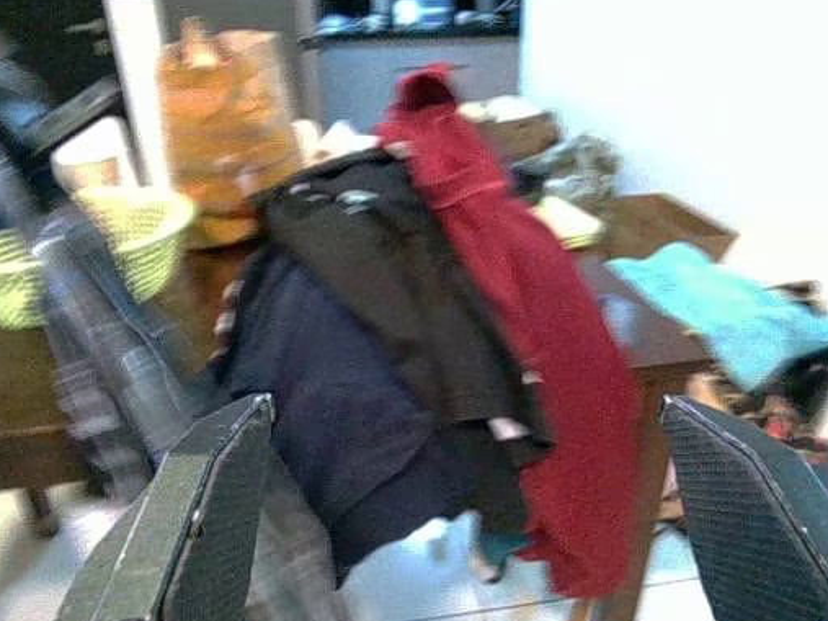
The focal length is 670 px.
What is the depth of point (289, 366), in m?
0.535
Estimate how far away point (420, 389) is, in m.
0.511
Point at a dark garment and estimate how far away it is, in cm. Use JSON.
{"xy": [351, 216], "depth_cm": 57.3}
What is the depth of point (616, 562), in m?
0.612
